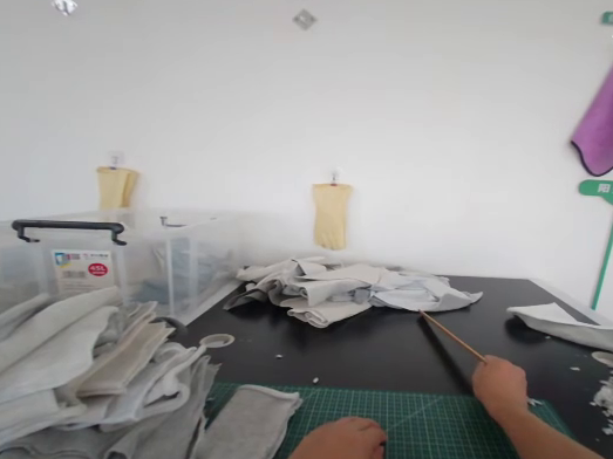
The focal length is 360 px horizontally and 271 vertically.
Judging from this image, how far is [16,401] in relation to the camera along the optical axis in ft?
1.268

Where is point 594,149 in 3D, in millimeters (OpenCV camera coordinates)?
(968, -357, 1058)

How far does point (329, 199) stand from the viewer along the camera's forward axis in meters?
1.302

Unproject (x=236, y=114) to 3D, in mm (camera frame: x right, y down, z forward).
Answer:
(-217, -500, 1280)

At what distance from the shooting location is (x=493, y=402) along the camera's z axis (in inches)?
16.17

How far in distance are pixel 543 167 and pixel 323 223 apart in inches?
32.40

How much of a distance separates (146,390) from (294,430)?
0.618 ft

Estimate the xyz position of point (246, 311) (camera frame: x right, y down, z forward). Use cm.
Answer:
(-15.4, 30.2, 103.2)

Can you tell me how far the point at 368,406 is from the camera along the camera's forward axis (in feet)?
1.646

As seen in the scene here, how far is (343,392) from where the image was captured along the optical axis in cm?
54.0

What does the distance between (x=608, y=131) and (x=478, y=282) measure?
0.791m

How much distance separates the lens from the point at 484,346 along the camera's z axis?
2.615 ft

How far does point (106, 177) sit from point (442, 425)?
1.510 meters

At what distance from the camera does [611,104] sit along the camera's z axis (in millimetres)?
1013

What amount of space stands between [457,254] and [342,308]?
2.020 ft

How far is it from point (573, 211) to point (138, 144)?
1578 mm

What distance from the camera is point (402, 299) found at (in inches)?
36.13

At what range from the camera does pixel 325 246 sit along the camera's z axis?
53.09 inches
